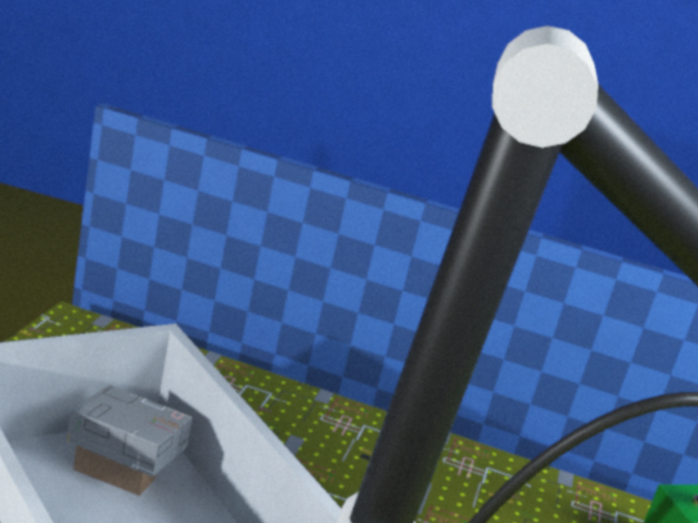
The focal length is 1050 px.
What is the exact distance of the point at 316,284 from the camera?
4.562ft

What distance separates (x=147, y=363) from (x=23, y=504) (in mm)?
331

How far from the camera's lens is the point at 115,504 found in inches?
42.12

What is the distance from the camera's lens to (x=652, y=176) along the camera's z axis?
705mm

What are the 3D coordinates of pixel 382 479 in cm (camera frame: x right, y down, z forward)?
(2.5, 16.4, 78.6)

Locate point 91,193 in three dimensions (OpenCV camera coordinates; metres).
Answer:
(-0.353, -0.094, 1.436)

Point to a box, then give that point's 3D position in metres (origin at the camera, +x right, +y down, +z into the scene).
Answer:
(129,429), at (-0.221, 0.170, 1.053)

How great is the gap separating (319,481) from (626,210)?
0.587 meters

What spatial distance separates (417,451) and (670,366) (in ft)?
2.072

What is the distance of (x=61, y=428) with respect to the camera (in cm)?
115.8

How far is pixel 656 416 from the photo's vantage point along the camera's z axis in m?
1.324

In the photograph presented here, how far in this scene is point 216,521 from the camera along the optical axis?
108.1 cm

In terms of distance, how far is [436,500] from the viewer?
1203 mm

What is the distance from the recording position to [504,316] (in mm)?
1334
